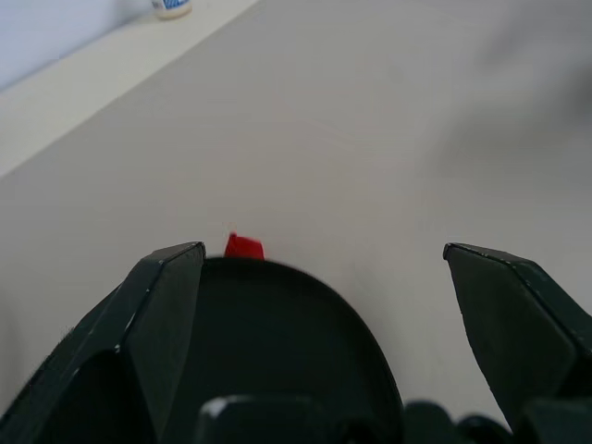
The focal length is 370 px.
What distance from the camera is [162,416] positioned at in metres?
0.067

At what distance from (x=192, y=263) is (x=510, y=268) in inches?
2.81

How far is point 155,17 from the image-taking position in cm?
67.9

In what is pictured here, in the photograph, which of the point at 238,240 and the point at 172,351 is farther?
the point at 238,240

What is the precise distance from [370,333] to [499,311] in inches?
4.26

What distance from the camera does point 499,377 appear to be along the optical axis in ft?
0.244

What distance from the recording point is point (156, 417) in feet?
0.212

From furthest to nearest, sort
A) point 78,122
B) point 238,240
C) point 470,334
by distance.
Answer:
point 78,122 > point 238,240 > point 470,334

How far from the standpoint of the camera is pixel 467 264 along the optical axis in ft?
0.298

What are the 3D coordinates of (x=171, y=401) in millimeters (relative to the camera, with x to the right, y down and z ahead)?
(-24, 35, 71)

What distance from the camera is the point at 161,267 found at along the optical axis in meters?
0.074

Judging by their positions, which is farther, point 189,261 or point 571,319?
point 189,261

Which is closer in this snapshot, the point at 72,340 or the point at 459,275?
the point at 72,340

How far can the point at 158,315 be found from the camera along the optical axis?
0.068m

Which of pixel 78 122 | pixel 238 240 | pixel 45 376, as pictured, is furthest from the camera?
pixel 78 122

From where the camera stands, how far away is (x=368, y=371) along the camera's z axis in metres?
0.167

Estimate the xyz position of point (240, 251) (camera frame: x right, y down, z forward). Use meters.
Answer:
(-0.034, 0.017, 0.229)

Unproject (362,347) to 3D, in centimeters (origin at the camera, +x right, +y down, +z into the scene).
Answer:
(3.2, 5.9, 17.4)

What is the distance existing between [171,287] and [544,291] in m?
0.072

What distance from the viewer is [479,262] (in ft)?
0.279

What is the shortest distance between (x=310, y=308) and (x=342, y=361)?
32 mm

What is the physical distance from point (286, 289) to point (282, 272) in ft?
0.034
